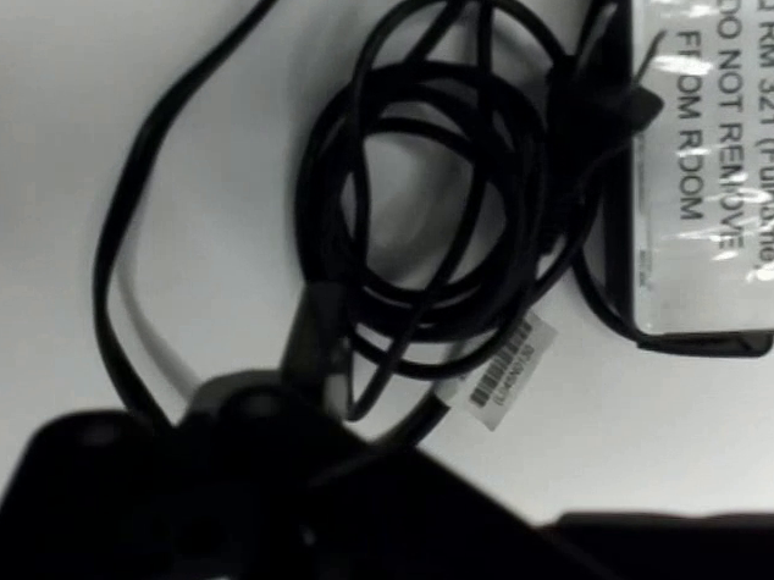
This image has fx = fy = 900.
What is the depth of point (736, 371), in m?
0.24
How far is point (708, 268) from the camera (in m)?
0.21
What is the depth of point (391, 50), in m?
0.23
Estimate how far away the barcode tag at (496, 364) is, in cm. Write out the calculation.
True size ≈ 3.3 cm
Edges: (463, 411), (533, 314)
Apparent size = √((533 − 463)² + (411 − 314)²) = 120 px
Distance = focal length × true size / apparent size = 900 × 3.3 / 120 = 24.8 cm
